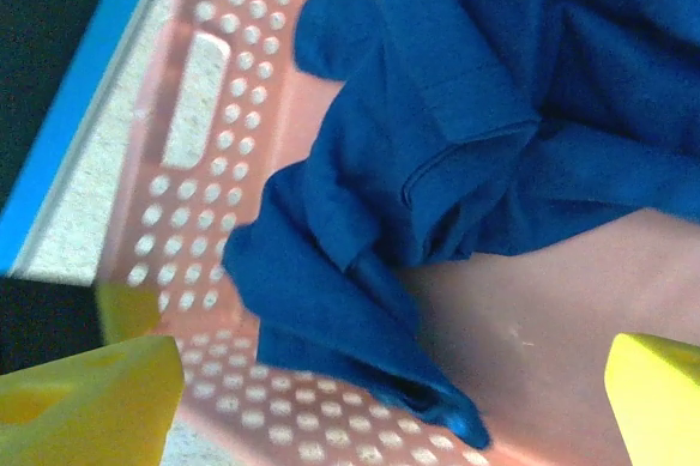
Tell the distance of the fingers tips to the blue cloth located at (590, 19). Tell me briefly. Approximately 0.149 meters.
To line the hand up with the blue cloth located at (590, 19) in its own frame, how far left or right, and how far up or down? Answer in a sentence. Go 0.076 meters right and 0.050 meters up.
